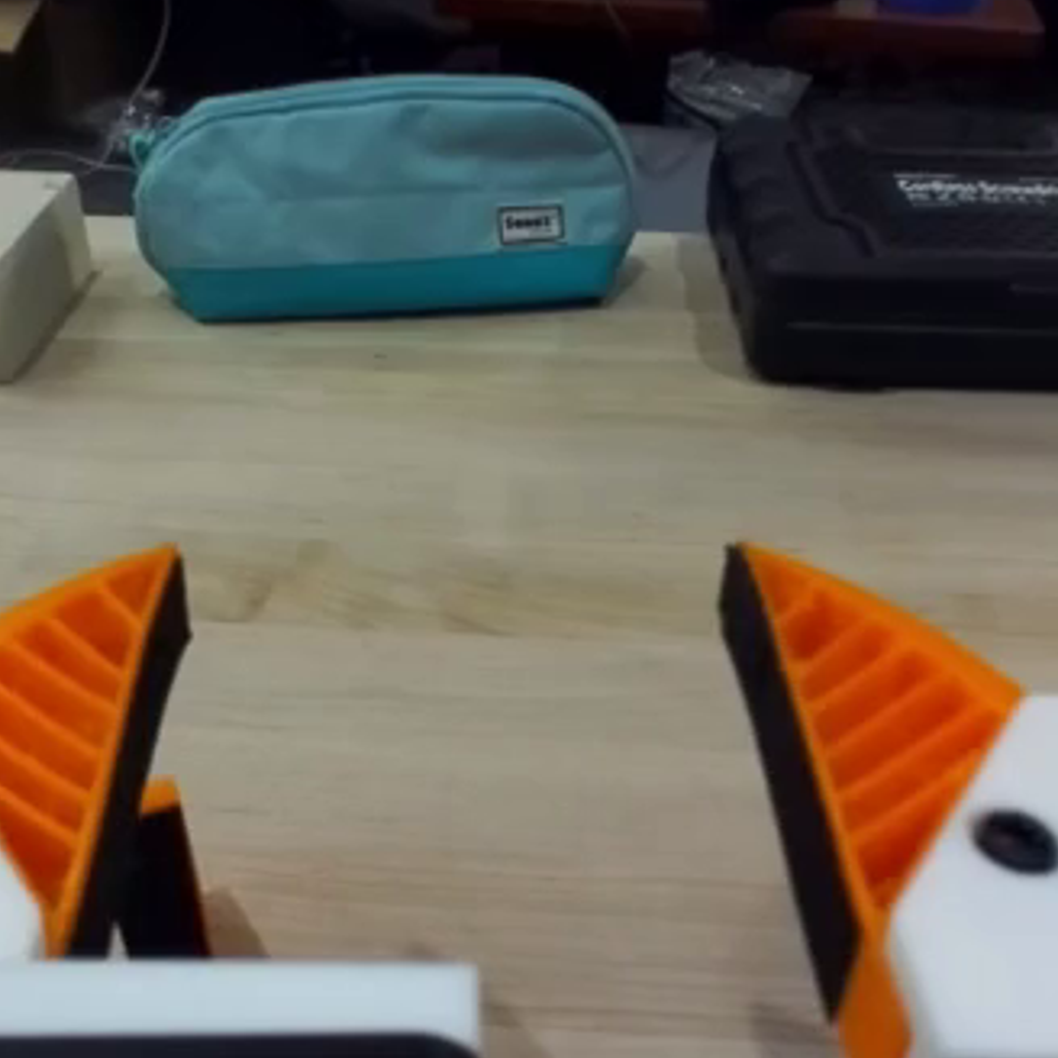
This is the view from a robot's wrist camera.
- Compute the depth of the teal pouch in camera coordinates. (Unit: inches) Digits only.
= 21.4
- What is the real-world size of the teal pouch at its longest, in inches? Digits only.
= 9.2
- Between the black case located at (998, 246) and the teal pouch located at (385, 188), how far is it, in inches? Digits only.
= 10.5
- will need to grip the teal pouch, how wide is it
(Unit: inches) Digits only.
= 4.2
